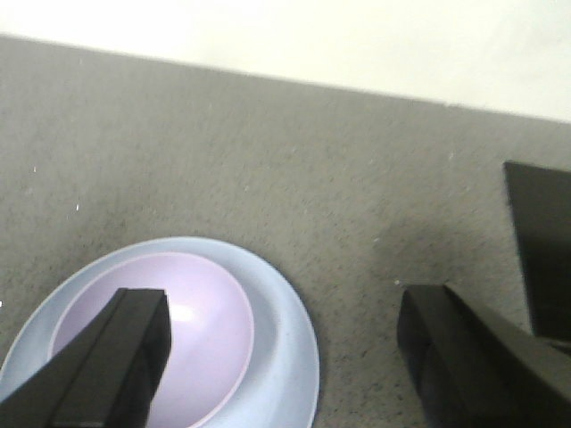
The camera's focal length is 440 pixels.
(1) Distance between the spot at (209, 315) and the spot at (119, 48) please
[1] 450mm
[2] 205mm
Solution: [1] 450mm
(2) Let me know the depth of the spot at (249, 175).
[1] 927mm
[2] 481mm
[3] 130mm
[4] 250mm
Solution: [2] 481mm
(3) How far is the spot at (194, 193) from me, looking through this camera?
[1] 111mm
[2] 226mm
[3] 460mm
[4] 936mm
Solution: [3] 460mm
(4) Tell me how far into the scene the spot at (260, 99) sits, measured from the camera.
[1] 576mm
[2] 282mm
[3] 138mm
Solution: [1] 576mm
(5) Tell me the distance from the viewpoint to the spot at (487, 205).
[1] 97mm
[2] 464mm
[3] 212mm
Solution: [2] 464mm
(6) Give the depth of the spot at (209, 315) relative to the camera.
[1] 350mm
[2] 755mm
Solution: [1] 350mm
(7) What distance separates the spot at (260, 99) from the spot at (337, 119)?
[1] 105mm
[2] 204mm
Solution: [1] 105mm
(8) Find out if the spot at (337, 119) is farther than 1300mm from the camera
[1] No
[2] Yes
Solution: [1] No
